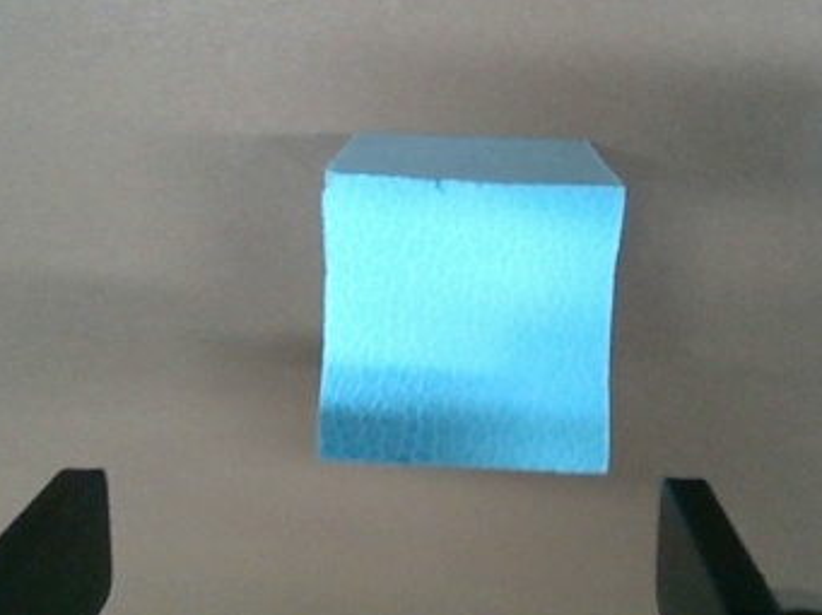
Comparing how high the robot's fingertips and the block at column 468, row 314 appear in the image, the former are lower.
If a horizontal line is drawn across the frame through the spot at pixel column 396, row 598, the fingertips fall above it.
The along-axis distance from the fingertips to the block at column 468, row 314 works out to 3.4 cm.
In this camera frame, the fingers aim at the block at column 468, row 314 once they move up.
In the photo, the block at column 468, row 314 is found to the right of the gripper.
